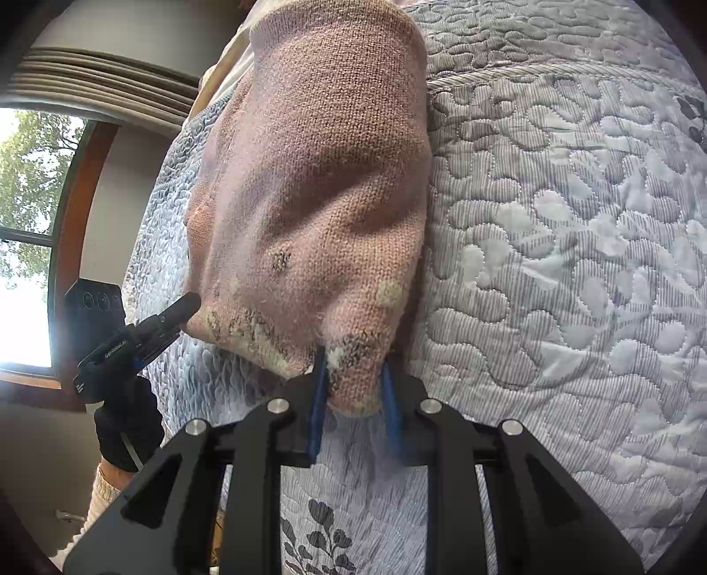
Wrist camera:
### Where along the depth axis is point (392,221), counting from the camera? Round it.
Roughly 14 centimetres from the viewpoint.

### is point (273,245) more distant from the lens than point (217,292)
no

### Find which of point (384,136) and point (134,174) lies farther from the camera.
I think point (134,174).

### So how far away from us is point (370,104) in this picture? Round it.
12 centimetres or so.

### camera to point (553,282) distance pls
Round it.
Around 12 centimetres.

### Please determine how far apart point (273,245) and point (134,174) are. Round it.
It's about 127 centimetres.

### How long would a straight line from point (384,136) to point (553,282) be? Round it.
Approximately 12 centimetres.

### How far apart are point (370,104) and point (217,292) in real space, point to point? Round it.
Estimated: 16 centimetres.

